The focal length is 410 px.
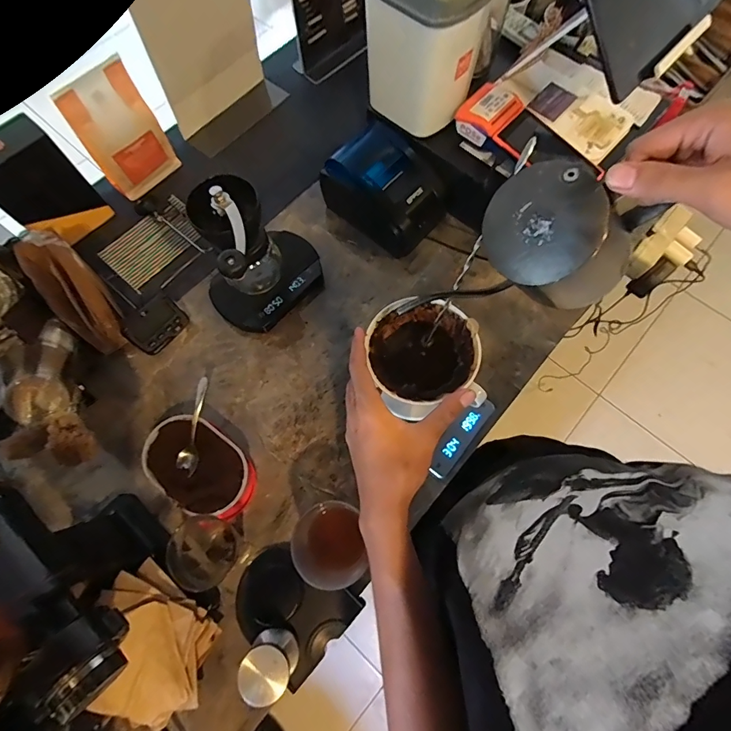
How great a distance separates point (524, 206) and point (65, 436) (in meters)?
0.47

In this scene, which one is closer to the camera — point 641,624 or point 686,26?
point 641,624

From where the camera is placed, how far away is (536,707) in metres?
0.20

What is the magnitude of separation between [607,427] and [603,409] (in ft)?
0.23

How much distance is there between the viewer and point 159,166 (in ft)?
2.34

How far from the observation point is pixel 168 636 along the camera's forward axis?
18.34 inches

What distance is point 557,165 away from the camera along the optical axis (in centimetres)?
29.4

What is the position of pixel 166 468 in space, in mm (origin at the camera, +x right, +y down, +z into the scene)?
(-261, 135, 539)

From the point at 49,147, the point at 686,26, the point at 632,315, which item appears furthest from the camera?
the point at 632,315

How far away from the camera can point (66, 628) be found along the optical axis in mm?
346

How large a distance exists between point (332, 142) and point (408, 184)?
328 millimetres

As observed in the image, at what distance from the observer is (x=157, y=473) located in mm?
532

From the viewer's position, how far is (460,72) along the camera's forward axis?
556 mm

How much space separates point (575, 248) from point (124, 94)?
69.4 cm

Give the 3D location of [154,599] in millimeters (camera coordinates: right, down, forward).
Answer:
(-240, 267, 468)

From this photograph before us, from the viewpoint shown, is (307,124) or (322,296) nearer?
(322,296)

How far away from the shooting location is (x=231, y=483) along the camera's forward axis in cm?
53.1

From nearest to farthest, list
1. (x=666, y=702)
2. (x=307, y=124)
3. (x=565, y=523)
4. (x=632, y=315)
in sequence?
(x=666, y=702) → (x=565, y=523) → (x=307, y=124) → (x=632, y=315)

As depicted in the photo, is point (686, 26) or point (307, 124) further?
point (307, 124)

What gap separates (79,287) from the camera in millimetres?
575

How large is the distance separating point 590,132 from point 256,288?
1.808 ft

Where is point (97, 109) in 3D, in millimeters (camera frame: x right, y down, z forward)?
(-397, -379, 608)

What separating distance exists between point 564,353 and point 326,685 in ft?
4.58
